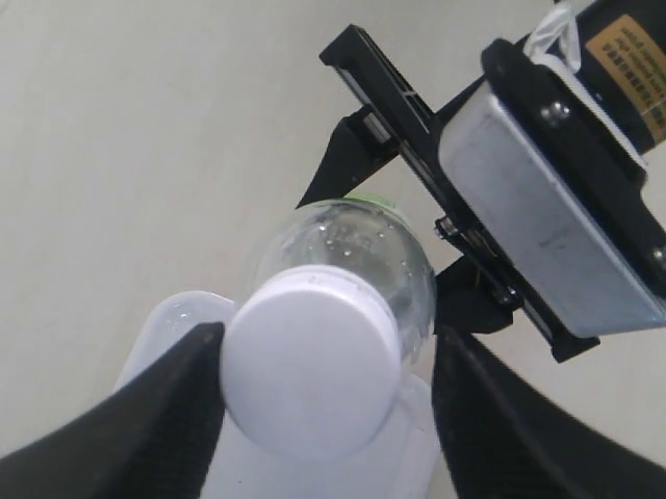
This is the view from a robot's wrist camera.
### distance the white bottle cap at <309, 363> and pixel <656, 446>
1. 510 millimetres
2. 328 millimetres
2

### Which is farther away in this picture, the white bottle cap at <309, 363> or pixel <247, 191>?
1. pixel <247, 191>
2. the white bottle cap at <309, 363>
1

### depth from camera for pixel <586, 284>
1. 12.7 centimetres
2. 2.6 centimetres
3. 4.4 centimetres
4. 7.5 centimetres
1

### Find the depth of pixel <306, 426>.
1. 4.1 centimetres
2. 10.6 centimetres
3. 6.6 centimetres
2

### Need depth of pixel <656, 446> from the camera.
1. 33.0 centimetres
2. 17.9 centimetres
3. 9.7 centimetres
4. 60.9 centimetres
1

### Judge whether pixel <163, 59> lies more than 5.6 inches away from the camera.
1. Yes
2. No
1

